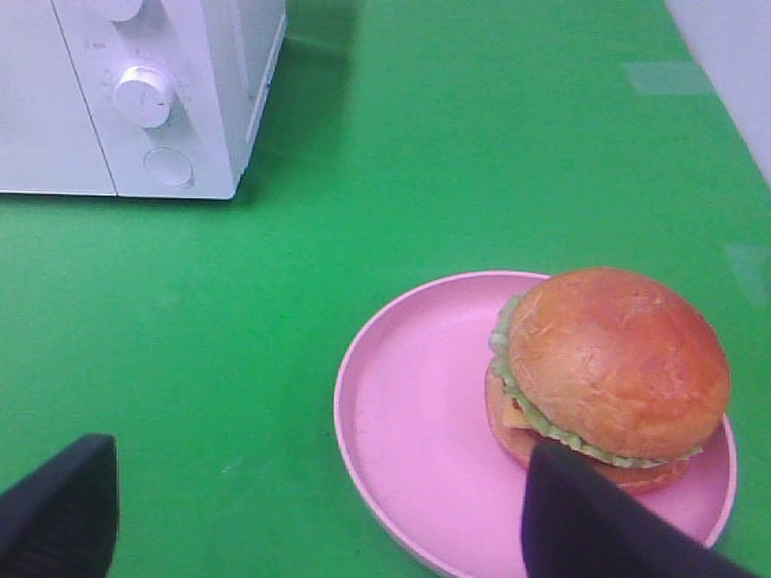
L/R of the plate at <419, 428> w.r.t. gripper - Right.
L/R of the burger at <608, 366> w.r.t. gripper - Right.
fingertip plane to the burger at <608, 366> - 17.6 centimetres.
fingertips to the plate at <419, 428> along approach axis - 24.4 centimetres.
